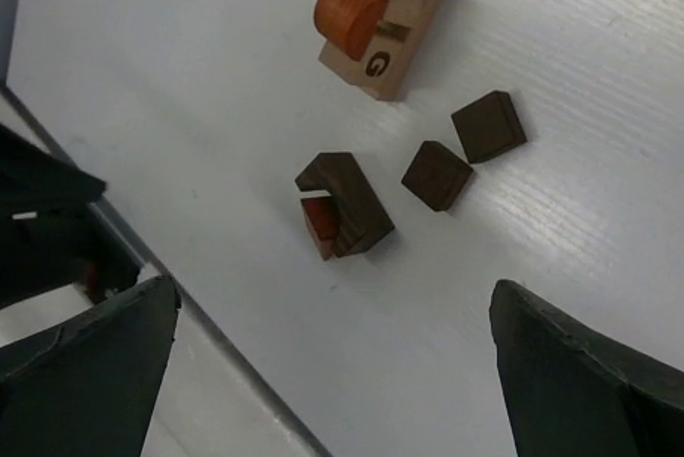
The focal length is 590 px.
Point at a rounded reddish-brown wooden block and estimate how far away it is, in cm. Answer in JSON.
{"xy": [349, 9], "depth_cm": 30.0}
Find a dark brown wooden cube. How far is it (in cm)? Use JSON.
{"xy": [488, 125], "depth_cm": 30.6}
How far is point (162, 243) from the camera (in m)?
0.533
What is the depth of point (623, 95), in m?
0.276
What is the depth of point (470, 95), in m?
0.326
